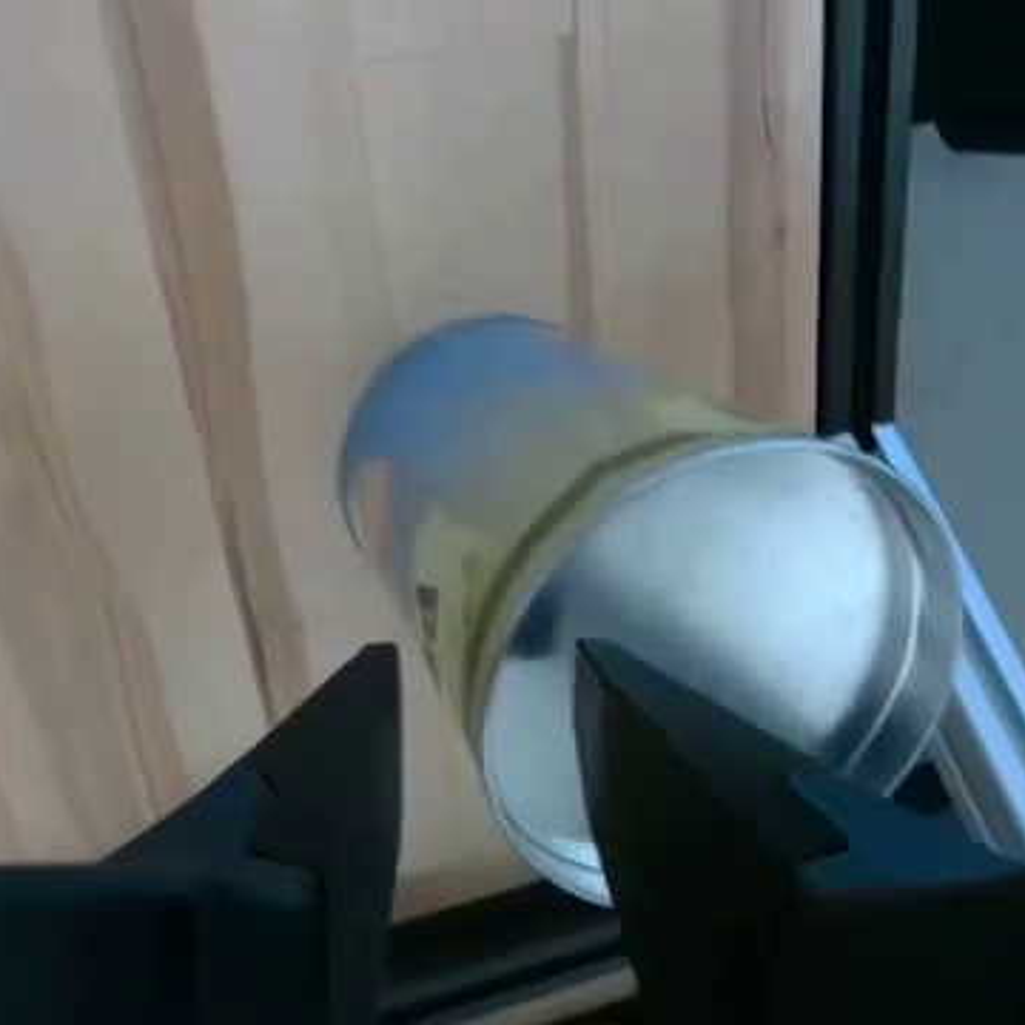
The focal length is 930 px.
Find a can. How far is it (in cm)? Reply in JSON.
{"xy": [573, 508], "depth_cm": 11.1}
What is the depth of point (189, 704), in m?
0.20
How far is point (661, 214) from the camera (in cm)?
19.2
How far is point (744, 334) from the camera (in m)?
0.20
